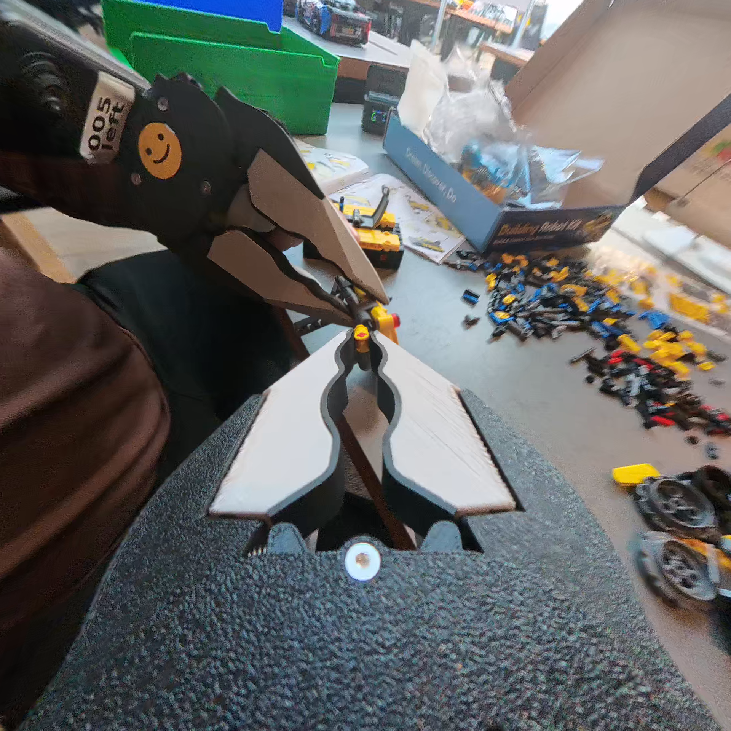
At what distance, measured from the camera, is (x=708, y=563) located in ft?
0.60

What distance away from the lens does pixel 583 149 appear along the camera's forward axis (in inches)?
19.18

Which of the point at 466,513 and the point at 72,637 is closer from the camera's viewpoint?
the point at 466,513

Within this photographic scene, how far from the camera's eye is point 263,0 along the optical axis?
1.975 ft

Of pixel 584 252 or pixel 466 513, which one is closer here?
pixel 466 513

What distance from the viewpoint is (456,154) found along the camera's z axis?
423 mm

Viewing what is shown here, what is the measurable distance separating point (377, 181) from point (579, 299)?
309 millimetres

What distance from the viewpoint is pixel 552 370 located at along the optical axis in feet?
0.94

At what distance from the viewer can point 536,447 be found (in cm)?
23.1

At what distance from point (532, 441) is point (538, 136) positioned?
0.58 meters

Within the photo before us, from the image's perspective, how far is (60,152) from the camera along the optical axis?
130 mm

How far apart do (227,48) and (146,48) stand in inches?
3.72

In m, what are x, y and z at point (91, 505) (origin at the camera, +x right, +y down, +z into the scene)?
(-0.175, 0.089, 0.196)

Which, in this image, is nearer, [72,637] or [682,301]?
[72,637]

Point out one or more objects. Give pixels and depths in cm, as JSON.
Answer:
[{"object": "wheels", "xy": [683, 565], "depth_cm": 18.3}, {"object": "open kit box", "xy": [494, 213], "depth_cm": 35.7}, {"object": "plastic bags", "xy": [494, 130], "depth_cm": 39.8}]

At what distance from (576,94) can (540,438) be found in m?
0.62

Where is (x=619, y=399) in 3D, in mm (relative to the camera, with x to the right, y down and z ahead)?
(229, 30, 276)

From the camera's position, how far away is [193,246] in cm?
17.8
